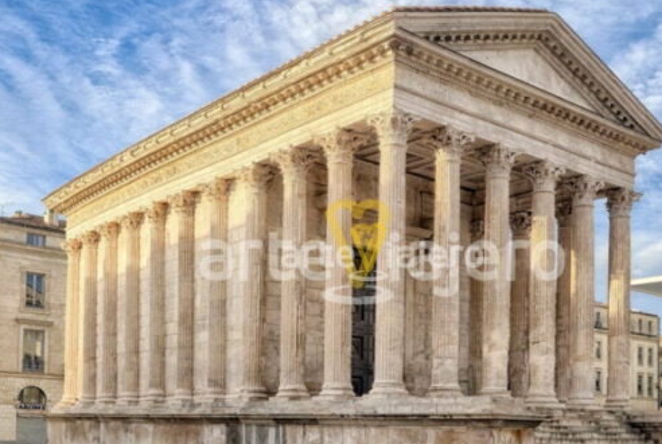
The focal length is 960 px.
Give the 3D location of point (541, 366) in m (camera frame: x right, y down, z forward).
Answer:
(5.82, 4.00, 26.22)

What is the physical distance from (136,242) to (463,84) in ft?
52.2

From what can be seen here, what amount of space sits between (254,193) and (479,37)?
7.97 meters

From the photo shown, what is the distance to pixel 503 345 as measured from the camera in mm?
24723

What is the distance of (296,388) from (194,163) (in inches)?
376

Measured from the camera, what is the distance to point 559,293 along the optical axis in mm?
30641

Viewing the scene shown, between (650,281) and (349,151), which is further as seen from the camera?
(650,281)

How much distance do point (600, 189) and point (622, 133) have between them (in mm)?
1832

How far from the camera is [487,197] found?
25.6 metres

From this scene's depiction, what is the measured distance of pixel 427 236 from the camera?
31.1m

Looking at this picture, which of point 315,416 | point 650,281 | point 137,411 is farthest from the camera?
point 650,281

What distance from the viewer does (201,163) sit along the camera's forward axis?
31468mm

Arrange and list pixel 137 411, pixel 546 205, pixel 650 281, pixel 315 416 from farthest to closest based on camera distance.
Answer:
pixel 650 281 > pixel 137 411 > pixel 546 205 > pixel 315 416

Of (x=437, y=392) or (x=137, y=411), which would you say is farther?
(x=137, y=411)

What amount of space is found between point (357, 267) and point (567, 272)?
6872mm

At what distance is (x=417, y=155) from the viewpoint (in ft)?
96.7

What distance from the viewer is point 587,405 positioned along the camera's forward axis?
2715cm

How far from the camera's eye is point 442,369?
22915 millimetres

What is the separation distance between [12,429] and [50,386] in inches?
131

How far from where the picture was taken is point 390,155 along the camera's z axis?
909 inches

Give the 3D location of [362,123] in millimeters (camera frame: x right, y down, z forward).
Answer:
(796, -2477, 24160)

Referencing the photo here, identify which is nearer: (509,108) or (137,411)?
(509,108)

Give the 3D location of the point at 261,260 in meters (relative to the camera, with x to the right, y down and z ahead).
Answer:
(-2.02, 1.12, 28.17)
